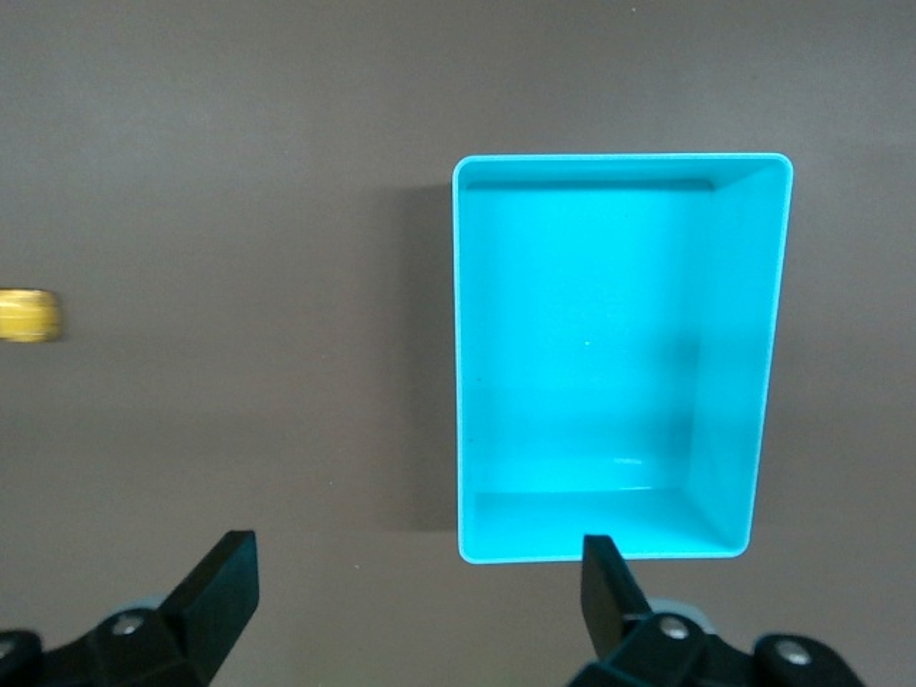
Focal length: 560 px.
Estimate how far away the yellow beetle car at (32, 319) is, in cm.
50.7
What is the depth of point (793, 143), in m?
0.47
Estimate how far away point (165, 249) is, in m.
0.49
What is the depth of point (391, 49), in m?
0.46
